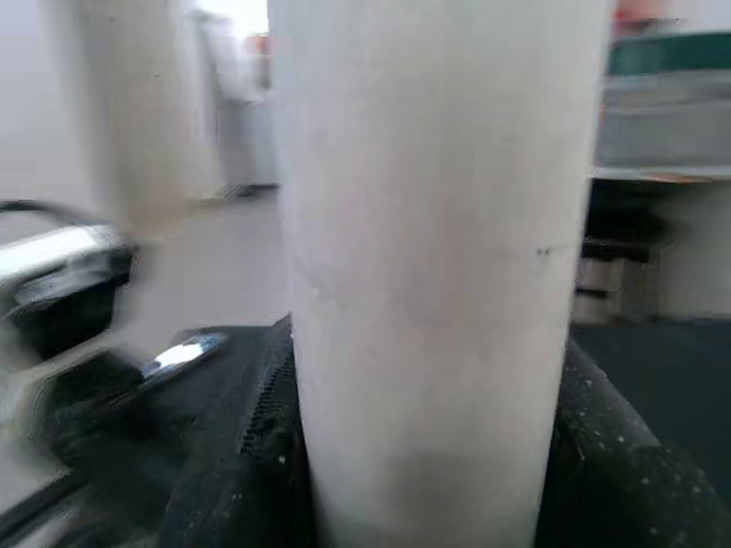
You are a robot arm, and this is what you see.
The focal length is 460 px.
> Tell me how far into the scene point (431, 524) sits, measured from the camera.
~58 millimetres.
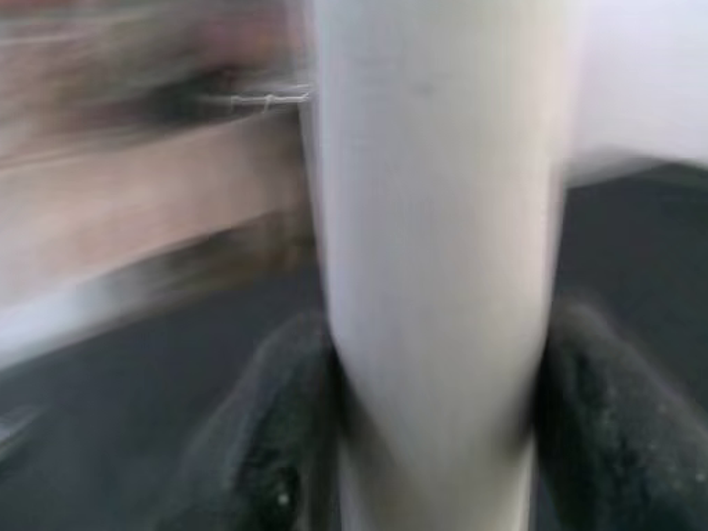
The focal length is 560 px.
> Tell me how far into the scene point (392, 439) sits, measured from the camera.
~81 millimetres.
